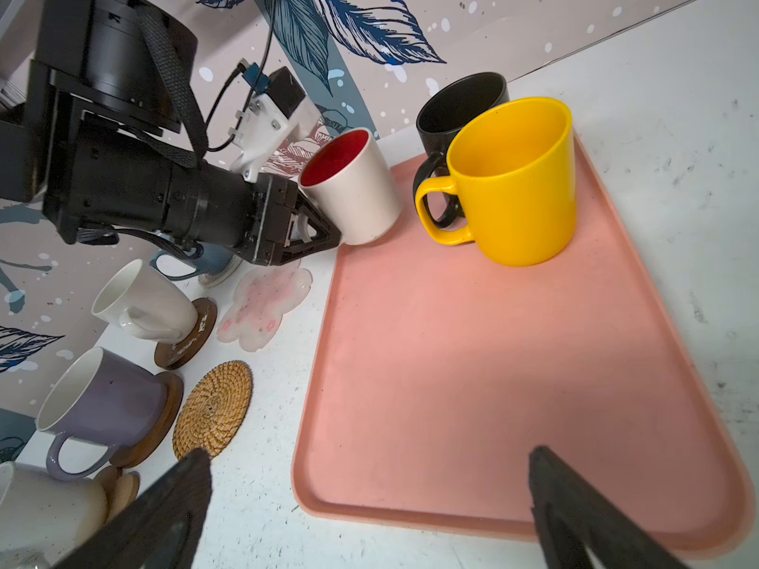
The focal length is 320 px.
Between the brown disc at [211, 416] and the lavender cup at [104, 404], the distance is 10.8 cm.
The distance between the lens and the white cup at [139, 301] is 39.3 cm.
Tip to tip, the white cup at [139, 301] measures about 12.4 cm.
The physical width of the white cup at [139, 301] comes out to 7.8 cm.
